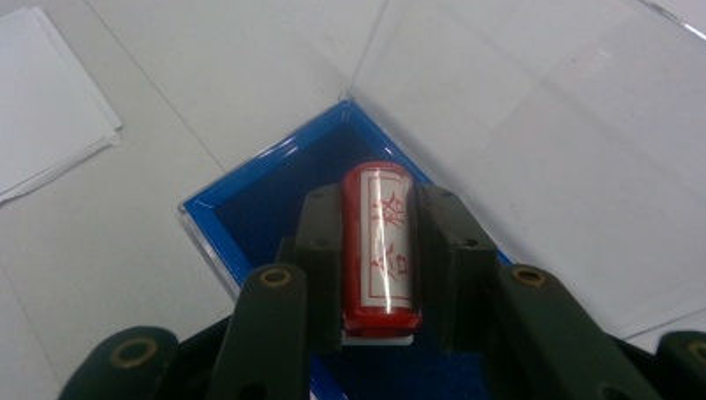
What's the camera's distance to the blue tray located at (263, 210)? about 14.7 centimetres
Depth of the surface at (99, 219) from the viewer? about 15.8 centimetres
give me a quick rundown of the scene A dark two-jaw gripper is around a small red cylinder with a white label and red characters, over a blue-lined clear plastic box. The box sits open on a pale surface, and there's some white paper off to the left.
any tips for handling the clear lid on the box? Handle it gently by the edges, since clear plastic like that can scratch or crack.
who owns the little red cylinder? Can't tell who owns it from the photo.
